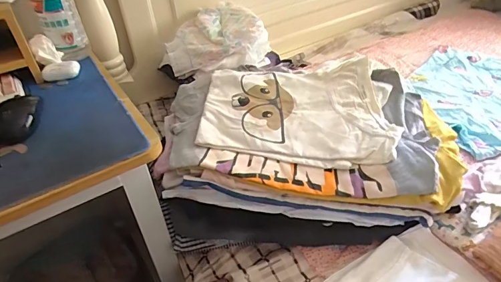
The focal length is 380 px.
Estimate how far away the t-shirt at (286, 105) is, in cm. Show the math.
Edges: (194, 141), (388, 121)
Physical span: about 32.7 cm
Span in the image = sqrt((388 - 194)^2 + (141 - 121)^2) = 195 px
Distance from the camera = focal length * physical span / span in the image = 380 * 32.7 / 195 = 63.7 cm
